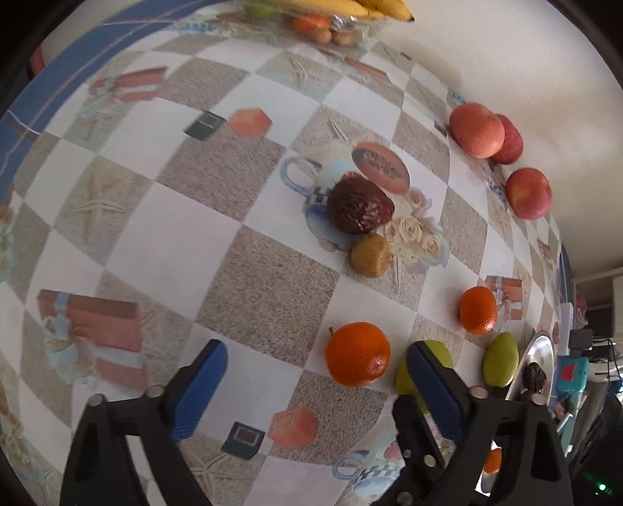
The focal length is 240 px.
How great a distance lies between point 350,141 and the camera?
0.160 metres

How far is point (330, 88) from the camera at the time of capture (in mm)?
164

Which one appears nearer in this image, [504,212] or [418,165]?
[418,165]

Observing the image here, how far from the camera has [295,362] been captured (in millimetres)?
128

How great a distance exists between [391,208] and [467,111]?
194mm

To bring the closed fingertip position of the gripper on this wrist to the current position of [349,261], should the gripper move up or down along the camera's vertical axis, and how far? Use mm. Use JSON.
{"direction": "up", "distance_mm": 42}

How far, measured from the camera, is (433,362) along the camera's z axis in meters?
0.090

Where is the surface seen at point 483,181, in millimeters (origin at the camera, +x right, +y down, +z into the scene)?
(198, -108, 217)

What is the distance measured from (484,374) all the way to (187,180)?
285 mm

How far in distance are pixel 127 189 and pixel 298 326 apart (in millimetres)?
136

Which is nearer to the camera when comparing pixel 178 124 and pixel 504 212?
pixel 178 124

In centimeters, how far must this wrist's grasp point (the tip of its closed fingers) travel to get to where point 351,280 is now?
4.2

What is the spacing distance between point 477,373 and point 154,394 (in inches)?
9.70

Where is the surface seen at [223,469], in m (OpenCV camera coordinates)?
(-0.056, 0.120, 0.102)

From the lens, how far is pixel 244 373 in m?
0.118

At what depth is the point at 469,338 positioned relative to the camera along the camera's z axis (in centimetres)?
17.8

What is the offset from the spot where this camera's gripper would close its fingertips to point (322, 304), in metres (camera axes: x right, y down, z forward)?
(0.005, -0.017, 0.008)

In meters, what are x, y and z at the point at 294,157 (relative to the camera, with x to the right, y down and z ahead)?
(-0.014, -0.076, 0.144)

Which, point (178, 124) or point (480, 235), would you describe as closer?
point (178, 124)

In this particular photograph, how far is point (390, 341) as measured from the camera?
0.149 meters

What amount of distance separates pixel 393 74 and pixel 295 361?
1.072 ft

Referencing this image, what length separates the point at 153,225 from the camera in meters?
0.112

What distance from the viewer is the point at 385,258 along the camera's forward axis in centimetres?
13.5

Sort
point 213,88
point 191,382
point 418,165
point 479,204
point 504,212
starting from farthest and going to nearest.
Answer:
1. point 504,212
2. point 479,204
3. point 418,165
4. point 213,88
5. point 191,382

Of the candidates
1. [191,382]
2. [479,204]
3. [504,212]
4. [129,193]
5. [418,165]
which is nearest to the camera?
[191,382]

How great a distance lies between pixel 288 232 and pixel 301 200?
0.023m

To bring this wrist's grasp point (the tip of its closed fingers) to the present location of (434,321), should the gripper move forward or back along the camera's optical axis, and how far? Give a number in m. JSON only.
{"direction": "forward", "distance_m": 0.034}
